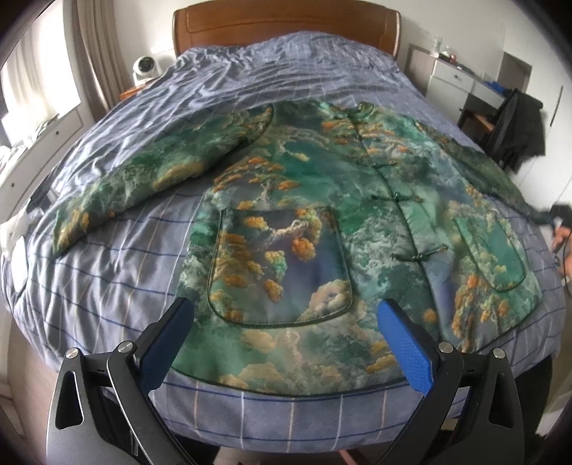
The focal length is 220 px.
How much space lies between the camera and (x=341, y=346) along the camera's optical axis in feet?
0.57

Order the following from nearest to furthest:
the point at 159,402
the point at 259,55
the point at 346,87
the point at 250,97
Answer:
the point at 159,402 < the point at 250,97 < the point at 346,87 < the point at 259,55

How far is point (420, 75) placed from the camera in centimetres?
115.9

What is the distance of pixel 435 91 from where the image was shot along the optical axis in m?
1.11

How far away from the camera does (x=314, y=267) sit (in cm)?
22.0

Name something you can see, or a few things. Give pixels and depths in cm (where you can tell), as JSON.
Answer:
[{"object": "printed jacket", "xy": [321, 222], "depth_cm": 25.4}, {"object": "bed", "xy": [107, 279], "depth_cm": 22.2}, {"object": "headboard", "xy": [286, 28]}]

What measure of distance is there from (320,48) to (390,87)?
1.896ft

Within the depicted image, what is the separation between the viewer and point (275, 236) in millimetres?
245

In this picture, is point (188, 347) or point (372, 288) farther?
point (372, 288)

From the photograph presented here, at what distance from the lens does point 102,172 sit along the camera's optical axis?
0.36m

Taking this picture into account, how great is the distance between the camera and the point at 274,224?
0.26 metres

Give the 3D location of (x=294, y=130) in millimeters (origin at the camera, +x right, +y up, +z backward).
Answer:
(20, 211, -403)

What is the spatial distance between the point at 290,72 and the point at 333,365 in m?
1.09

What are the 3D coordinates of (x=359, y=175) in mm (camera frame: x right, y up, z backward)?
(112, 91, -309)

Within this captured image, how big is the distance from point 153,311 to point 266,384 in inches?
5.83

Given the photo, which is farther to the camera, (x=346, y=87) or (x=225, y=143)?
(x=346, y=87)

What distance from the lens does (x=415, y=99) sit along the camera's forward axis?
710 mm

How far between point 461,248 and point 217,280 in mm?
306
